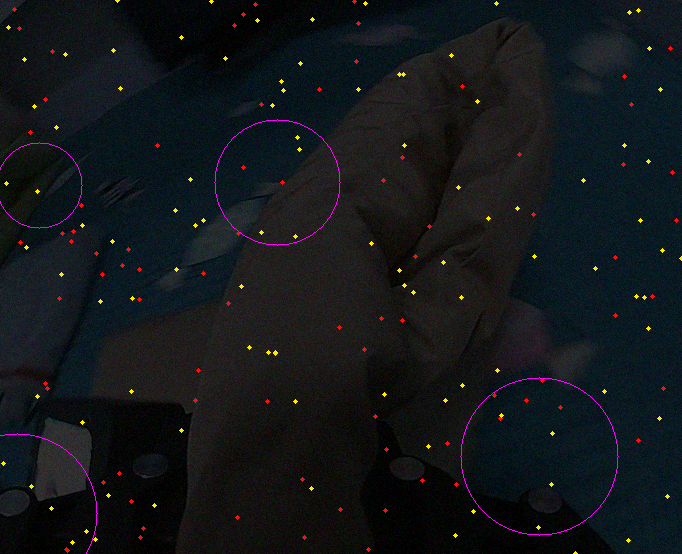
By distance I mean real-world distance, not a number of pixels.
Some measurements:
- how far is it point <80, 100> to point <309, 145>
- Around 33.8 in, point to point.
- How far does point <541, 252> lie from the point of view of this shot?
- I'd say 12.4 in.
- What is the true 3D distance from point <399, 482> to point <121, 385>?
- That's roughly 11.5 in.
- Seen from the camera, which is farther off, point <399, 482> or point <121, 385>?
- Point <121, 385> is further.
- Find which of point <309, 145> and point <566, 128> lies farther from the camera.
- Point <309, 145> is the farther one.
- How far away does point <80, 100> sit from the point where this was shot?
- 39.2 in.
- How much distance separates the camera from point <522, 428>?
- I'd estimate 9.7 in.
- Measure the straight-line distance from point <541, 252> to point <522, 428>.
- About 5.2 in.
